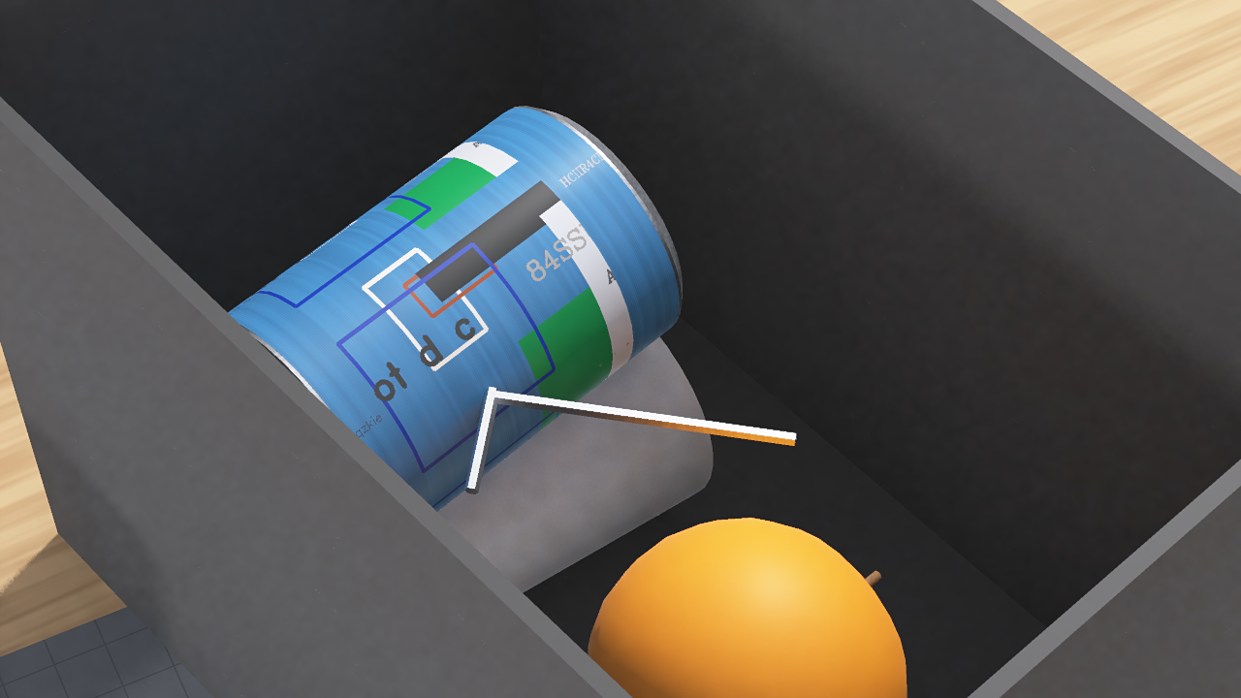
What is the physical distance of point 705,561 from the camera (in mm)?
630

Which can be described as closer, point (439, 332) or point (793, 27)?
point (439, 332)

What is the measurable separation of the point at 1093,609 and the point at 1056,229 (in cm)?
15.5

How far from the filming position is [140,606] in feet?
2.575

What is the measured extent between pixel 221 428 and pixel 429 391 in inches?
2.46

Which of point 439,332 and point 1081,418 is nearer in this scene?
point 439,332

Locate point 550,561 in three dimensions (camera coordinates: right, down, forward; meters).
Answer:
(-0.020, 0.060, 0.754)

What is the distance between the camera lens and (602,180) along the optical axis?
0.690 meters

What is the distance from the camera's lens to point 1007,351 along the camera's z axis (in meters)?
0.721

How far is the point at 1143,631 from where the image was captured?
0.577m

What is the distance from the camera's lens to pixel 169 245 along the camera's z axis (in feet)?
2.480

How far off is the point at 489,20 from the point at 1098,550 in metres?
0.239

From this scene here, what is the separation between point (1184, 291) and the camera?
64.5 cm

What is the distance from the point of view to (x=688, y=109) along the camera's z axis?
0.780m

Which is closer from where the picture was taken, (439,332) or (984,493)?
(439,332)

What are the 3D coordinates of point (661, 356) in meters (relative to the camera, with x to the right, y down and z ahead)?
(0.012, 0.002, 0.753)

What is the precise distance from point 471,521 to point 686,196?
0.136m
